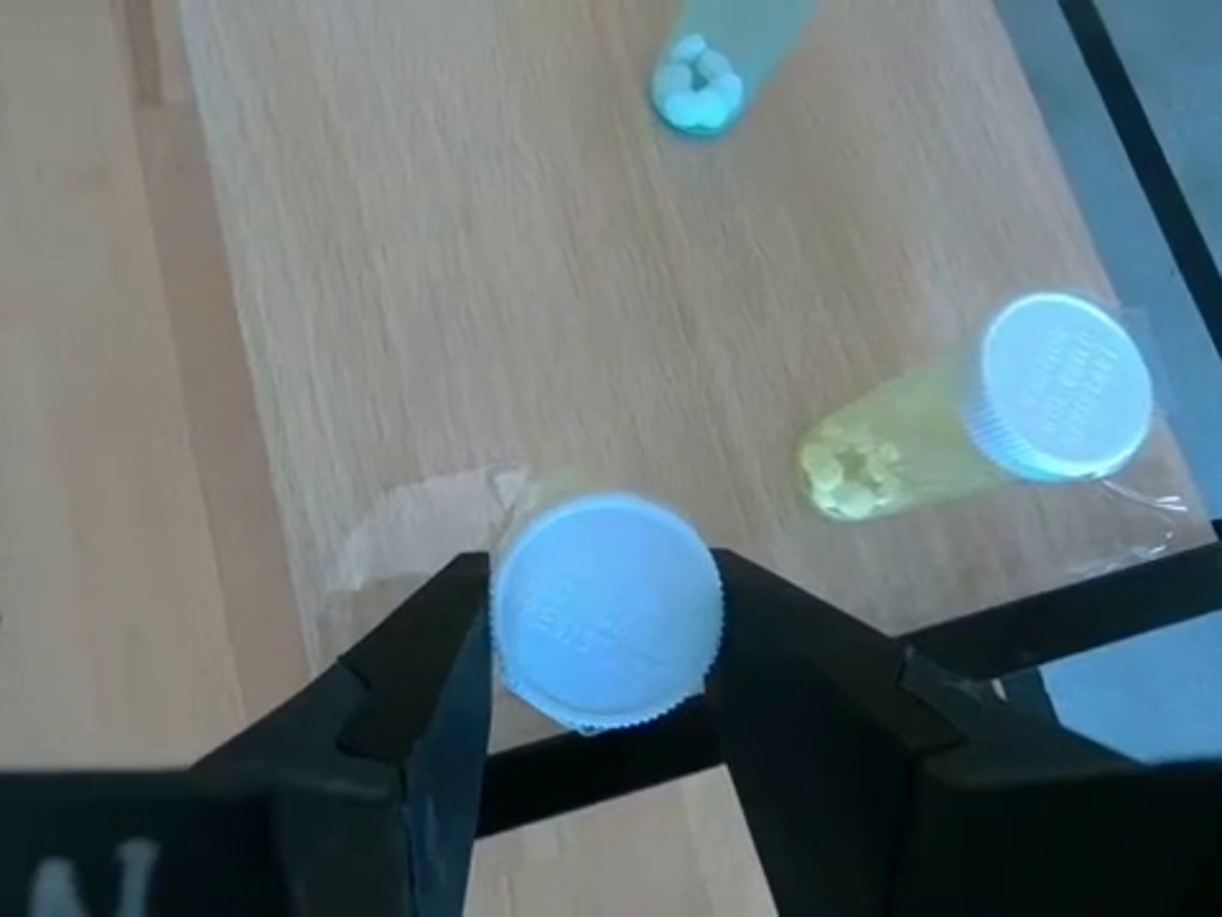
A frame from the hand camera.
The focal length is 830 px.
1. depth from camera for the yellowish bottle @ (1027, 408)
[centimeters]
11 centimeters.
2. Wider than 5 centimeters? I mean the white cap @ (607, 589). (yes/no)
No.
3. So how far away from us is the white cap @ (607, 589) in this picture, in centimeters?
9 centimeters.
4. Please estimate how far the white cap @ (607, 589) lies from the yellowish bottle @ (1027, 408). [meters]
0.07 meters.
